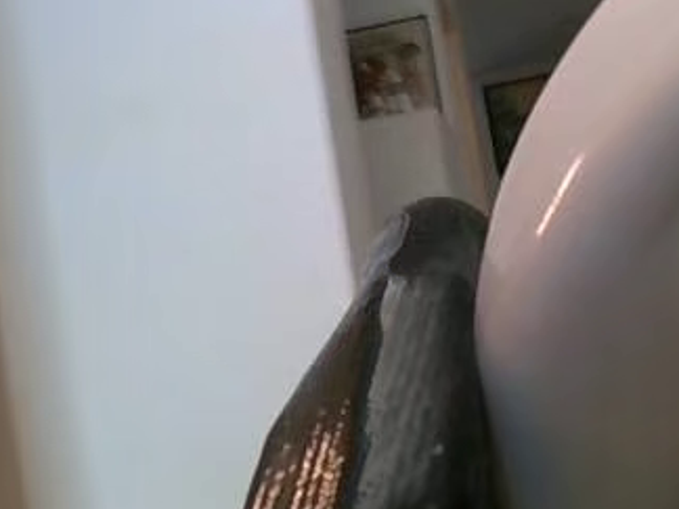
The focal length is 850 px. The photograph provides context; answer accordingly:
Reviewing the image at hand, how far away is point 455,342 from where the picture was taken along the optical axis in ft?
0.207

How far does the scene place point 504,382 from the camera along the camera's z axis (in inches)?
2.38

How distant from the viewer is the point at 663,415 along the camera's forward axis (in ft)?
0.196

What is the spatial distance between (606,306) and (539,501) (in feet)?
0.056

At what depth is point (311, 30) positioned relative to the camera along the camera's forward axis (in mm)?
1018

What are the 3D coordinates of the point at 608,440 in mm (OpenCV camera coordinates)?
(20, 14, 61)

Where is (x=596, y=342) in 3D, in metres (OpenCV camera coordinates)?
(0.018, 0.006, 0.058)

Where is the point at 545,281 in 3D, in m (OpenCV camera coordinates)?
(0.014, 0.002, 0.057)

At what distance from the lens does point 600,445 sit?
2.39 inches

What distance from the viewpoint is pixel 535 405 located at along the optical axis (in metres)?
0.060

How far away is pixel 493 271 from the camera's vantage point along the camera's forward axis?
0.060 m

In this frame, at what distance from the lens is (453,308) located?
6.5 centimetres

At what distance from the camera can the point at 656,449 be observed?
0.200 ft
